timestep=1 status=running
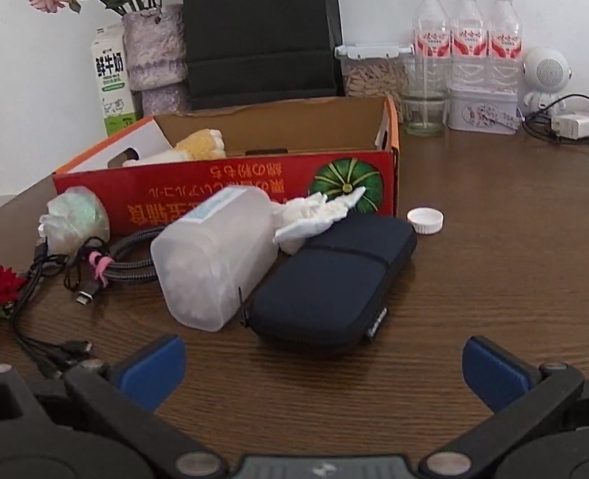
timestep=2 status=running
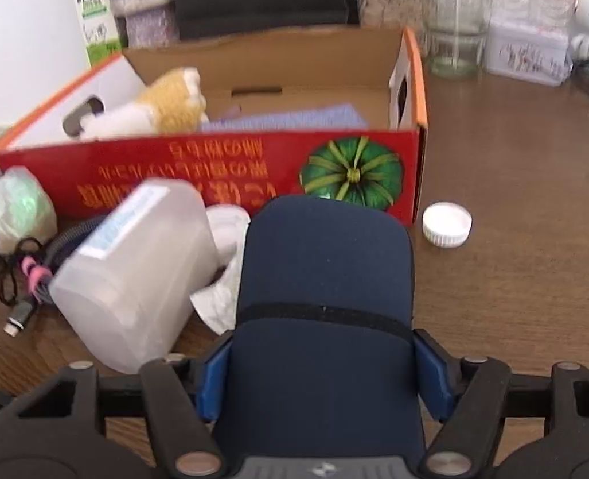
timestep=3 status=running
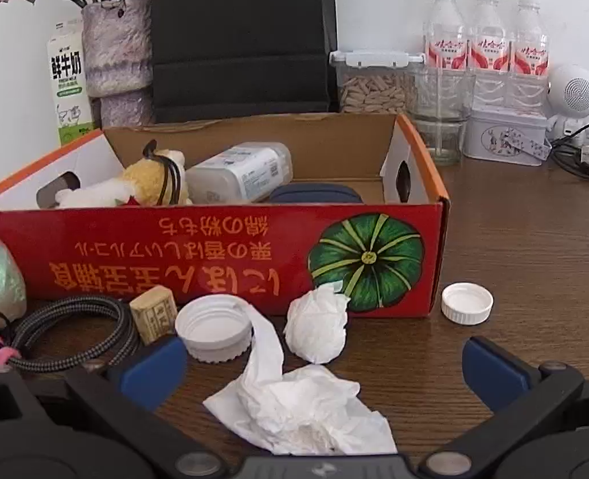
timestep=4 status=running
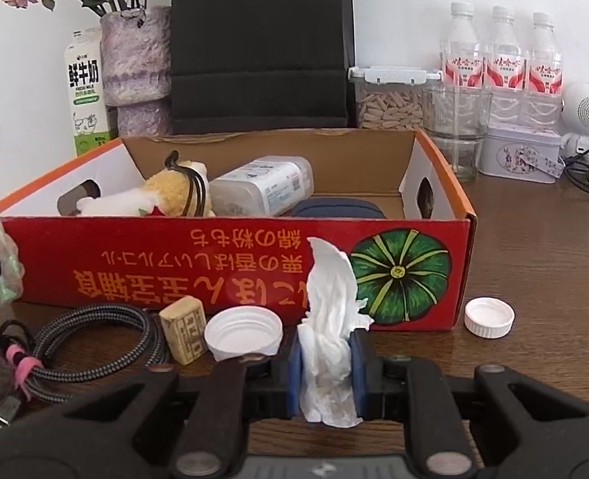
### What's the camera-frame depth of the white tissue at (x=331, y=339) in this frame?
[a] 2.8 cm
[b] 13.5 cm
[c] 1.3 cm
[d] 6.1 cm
[b]

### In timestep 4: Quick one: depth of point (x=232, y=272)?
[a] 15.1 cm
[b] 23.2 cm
[b]

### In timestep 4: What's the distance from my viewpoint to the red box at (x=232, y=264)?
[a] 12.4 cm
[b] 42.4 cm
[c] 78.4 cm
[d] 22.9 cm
[d]

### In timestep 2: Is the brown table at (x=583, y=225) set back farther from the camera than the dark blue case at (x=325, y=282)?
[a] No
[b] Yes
[b]

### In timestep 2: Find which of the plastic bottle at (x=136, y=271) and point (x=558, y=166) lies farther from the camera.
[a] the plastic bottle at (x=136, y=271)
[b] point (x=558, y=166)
[b]

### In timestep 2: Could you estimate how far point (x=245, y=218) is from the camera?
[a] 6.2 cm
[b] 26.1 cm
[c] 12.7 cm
[b]

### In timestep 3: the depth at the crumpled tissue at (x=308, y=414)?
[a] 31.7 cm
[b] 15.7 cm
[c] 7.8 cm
[b]

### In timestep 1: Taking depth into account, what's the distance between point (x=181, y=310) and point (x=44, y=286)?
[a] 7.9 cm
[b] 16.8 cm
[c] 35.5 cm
[b]

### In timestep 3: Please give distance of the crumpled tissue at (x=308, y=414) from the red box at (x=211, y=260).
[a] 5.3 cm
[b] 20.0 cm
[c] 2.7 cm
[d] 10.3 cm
[d]

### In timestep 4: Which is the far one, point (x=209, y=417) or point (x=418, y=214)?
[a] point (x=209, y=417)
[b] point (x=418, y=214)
[b]

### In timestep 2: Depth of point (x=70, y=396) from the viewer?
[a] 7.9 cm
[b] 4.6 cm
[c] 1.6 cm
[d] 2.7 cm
[a]

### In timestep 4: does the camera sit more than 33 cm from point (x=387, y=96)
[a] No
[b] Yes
[b]

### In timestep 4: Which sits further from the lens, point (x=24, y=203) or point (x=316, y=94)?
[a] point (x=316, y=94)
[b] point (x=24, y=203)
[a]

